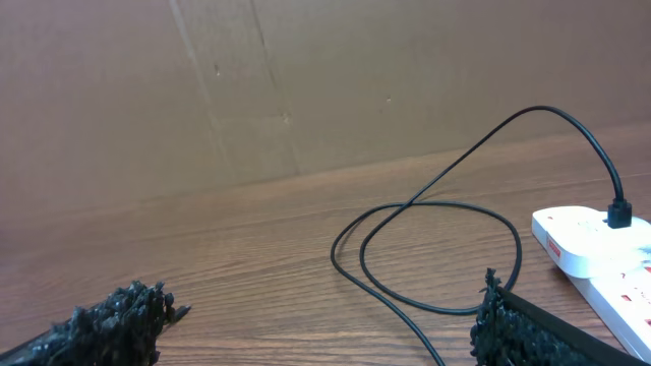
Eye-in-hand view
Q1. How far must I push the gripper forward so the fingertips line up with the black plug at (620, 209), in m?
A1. Only counting the approach direction, the black plug at (620, 209) is forward of the fingertip plane by 0.151 m.

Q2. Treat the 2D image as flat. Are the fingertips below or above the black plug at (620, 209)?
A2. The fingertips appear below the black plug at (620, 209) in the 2D image.

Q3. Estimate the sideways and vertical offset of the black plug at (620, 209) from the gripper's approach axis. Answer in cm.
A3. To line the gripper up with the black plug at (620, 209) in its own frame, it should move 23.0 cm right and 5.4 cm down.

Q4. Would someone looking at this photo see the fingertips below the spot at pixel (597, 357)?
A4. No.

